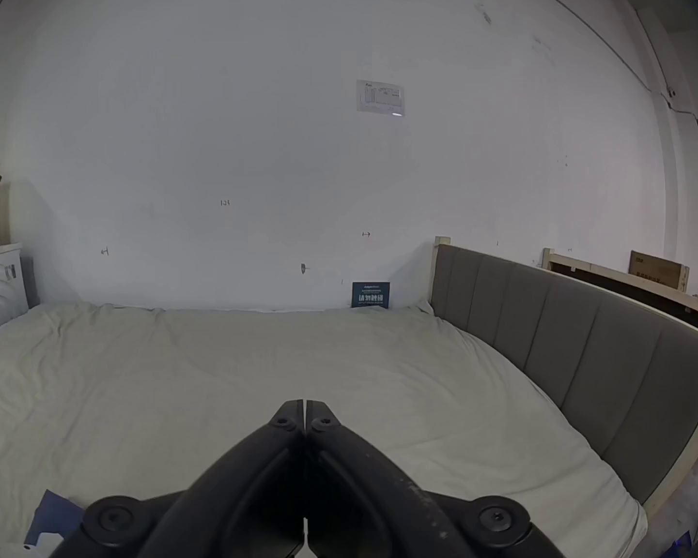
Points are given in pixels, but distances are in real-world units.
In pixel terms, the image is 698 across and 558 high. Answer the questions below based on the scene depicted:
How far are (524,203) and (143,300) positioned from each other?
81.41 inches

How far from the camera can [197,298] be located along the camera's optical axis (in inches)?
43.47

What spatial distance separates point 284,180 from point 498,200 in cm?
109.1

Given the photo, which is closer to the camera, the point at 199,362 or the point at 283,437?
the point at 283,437

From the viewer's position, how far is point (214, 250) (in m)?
1.08

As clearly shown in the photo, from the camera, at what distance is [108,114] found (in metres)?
0.80

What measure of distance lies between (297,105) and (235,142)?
12.39 inches

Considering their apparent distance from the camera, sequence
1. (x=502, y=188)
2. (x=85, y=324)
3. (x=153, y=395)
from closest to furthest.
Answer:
(x=153, y=395), (x=85, y=324), (x=502, y=188)

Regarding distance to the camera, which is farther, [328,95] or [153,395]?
[328,95]

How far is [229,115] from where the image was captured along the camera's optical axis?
3.176 feet

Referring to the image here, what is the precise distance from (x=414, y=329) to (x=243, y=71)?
1299 mm

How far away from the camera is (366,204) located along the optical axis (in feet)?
3.88

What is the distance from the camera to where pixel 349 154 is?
1119mm

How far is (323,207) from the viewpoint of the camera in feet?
3.76

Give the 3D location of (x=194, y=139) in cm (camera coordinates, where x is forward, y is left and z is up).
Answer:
(95.7, 64.1, 61.1)

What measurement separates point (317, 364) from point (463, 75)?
1.54 metres

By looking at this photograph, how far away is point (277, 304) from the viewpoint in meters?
1.19

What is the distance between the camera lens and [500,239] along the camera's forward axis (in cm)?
136.1

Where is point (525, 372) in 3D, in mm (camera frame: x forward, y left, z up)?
(610, -473, -239)

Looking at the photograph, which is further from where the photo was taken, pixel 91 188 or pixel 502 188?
pixel 502 188

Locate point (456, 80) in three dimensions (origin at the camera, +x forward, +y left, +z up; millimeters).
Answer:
(1130, -593, 1016)

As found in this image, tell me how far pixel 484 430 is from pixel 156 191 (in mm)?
1406

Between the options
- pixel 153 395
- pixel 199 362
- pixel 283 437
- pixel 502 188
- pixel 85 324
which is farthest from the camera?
pixel 502 188
